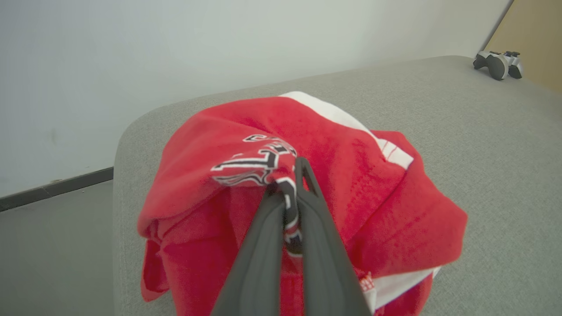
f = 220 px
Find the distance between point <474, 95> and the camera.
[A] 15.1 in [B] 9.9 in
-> A
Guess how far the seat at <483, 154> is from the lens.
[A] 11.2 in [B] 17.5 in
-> A
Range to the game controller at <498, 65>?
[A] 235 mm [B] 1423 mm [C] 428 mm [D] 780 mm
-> C
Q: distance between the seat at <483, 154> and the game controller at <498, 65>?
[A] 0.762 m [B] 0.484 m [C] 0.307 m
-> C
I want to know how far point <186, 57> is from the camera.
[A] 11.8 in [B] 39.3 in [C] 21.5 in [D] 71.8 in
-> C
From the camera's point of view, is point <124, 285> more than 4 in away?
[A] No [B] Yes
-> B
